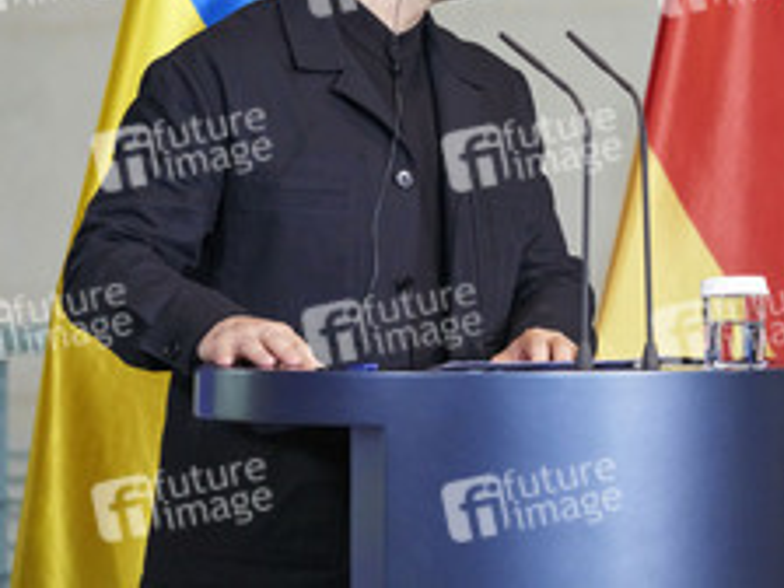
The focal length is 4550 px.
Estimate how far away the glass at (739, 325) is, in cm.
488.0
